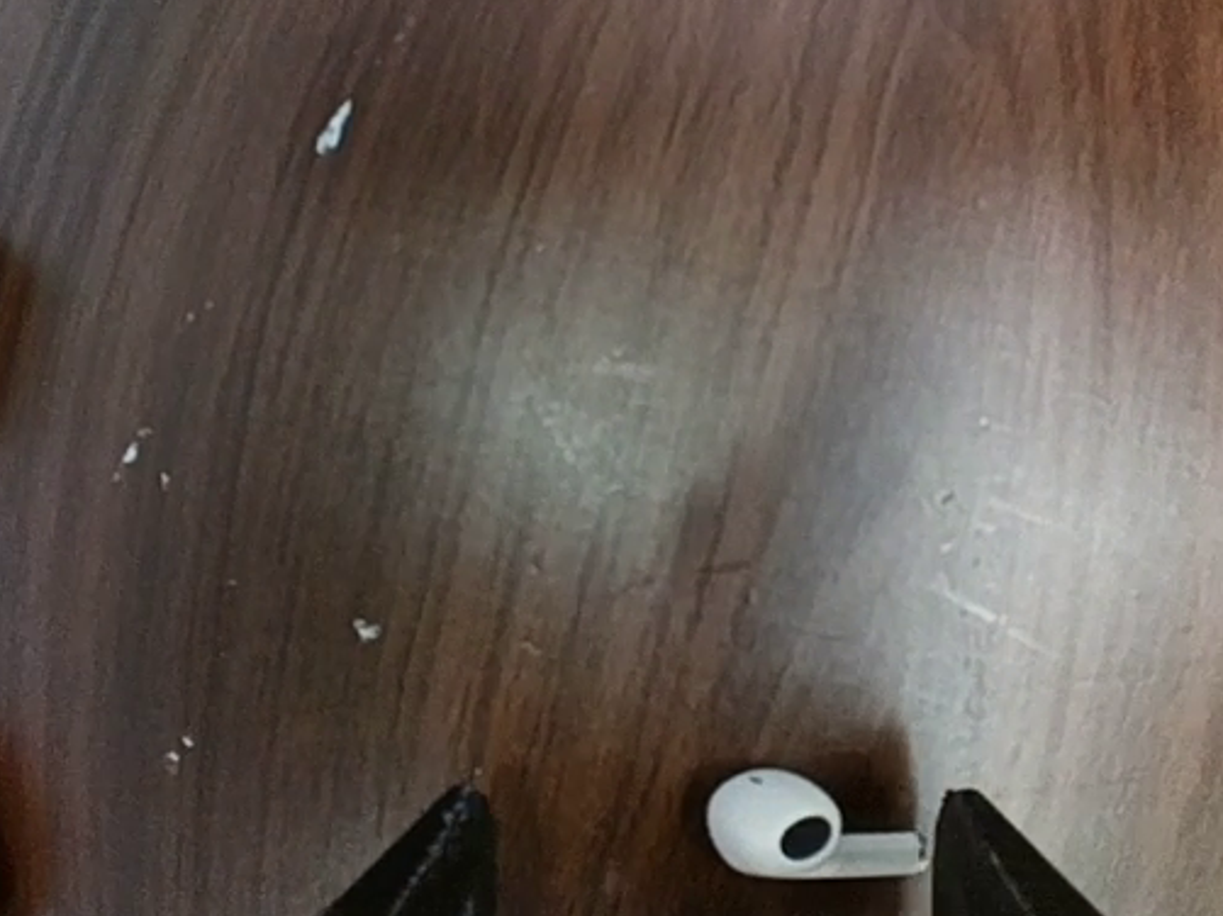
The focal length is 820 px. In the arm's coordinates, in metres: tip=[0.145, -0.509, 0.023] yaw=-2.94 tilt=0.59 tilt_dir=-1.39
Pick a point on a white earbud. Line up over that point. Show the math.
White earbud: pixel (773, 824)
Where the gripper would land: (713, 815)
Offset right in the picture ~ 0.008 m
Offset up in the picture ~ -0.001 m
Picture right, in the arm's axes = (cos(yaw), sin(yaw)) = (cos(-2.94), sin(-2.94)) = (-0.980, -0.200)
Picture up, in the arm's axes = (-sin(yaw), cos(yaw)) = (0.200, -0.980)
Move = offset right * picture right + offset up * picture up = 0.008 * (-0.980, -0.200) + (-0.001) * (0.200, -0.980) = (-0.008, -0.001) m
Target = tip + move = (0.145, -0.509) + (-0.008, -0.001) = (0.137, -0.510) m
Distance to move = sqrt((-0.008)**2 + (-0.001)**2) = 0.008 m
Already lined up (within 0.02 m)? 0.008 < 0.02, so yes
